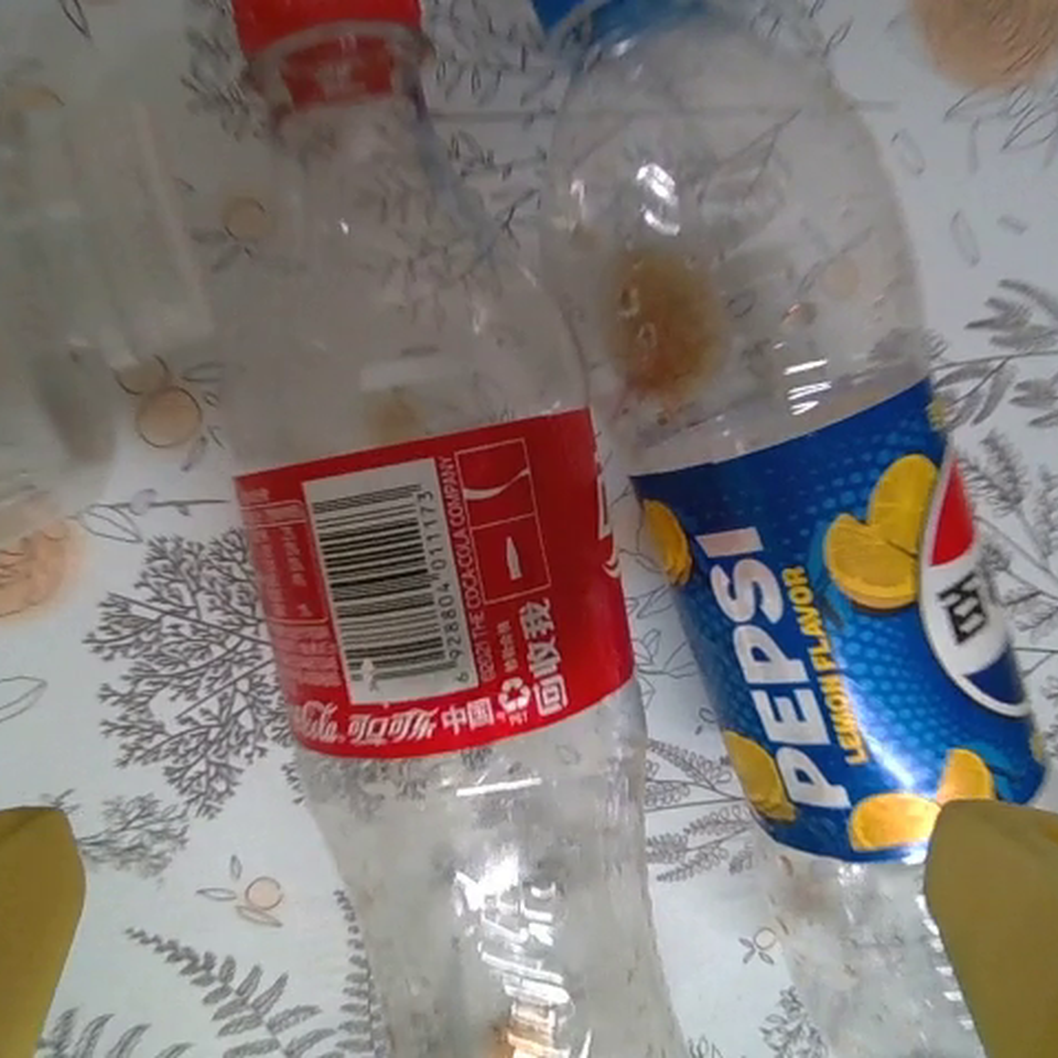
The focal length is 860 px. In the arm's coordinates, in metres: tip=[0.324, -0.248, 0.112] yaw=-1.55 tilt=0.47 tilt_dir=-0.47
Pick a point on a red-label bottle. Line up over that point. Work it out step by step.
Red-label bottle: at (437, 583)
Where the gripper would land: (451, 760)
Error right in the picture ~ -0.001 m
Error up in the picture ~ 0.026 m
Picture right, in the arm's axes = (cos(yaw), sin(yaw)) = (cos(-1.55), sin(-1.55)) = (0.021, -1.000)
Picture up, in the arm's axes = (-sin(yaw), cos(yaw)) = (1.000, 0.021)
Move = error right * picture right + error up * picture up = -0.001 * (0.021, -1.000) + 0.026 * (1.000, 0.021) = (0.026, 0.002) m
Target = tip + move = (0.324, -0.248) + (0.026, 0.002) = (0.350, -0.246) m
Distance to move = sqrt(0.026**2 + 0.002**2) = 0.026 m
Lined up already (within 0.02 m)? 0.026 >= 0.02, so no
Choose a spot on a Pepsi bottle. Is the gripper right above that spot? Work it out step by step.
Pepsi bottle: at (832, 640)
Where the gripper would land: (451, 760)
Error right in the picture ~ 0.065 m
Error up in the picture ~ 0.013 m
Picture right, in the arm's axes = (cos(yaw), sin(yaw)) = (cos(-1.55), sin(-1.55)) = (0.021, -1.000)
Picture up, in the arm's axes = (-sin(yaw), cos(yaw)) = (1.000, 0.021)
Move = error right * picture right + error up * picture up = 0.065 * (0.021, -1.000) + 0.013 * (1.000, 0.021) = (0.014, -0.065) m
Target = tip + move = (0.324, -0.248) + (0.014, -0.065) = (0.338, -0.313) m
Distance to move = sqrt(0.014**2 + (-0.065)**2) = 0.066 m
Lined up (within 0.02 m)? 0.066 >= 0.02, so no
